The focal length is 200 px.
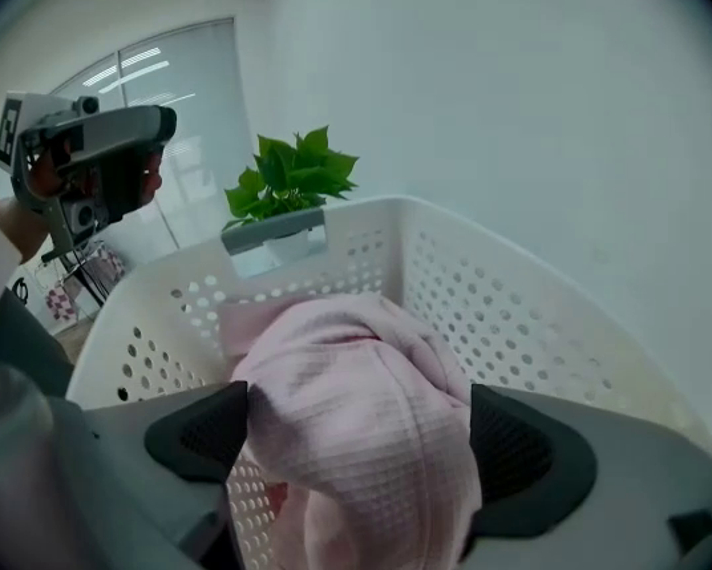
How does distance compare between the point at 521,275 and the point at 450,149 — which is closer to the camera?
the point at 521,275

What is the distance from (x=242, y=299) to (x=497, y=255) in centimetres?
20.3

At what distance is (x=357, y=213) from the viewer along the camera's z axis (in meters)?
0.168

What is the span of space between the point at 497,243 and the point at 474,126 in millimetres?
310

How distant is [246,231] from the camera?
136 mm

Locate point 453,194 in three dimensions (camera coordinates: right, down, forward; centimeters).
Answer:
(19.1, -17.6, 34.8)

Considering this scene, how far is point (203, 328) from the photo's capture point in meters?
0.152

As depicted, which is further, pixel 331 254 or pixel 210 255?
pixel 331 254

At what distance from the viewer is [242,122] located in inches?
48.34

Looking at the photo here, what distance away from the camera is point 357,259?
19.1cm

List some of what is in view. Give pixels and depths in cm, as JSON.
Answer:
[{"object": "basket", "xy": [509, 303], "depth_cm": 12.3}]

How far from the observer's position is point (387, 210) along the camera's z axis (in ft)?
0.583

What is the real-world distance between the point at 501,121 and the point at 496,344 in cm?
35.2

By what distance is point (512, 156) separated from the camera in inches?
9.45

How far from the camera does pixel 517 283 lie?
4.51 inches

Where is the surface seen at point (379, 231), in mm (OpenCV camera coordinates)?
(22, -50, 184)

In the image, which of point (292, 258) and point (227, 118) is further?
point (227, 118)

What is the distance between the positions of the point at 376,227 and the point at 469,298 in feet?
0.337
